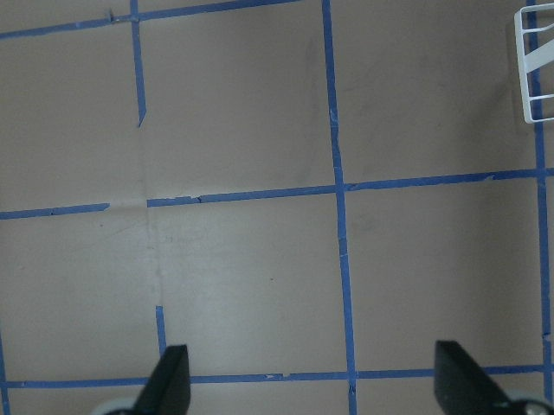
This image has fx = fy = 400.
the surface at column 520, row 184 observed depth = 0.48 m
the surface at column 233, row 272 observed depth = 0.52 m
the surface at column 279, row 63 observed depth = 0.50 m
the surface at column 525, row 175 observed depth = 0.48 m
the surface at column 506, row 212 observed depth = 0.48 m
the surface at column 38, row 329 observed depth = 0.55 m
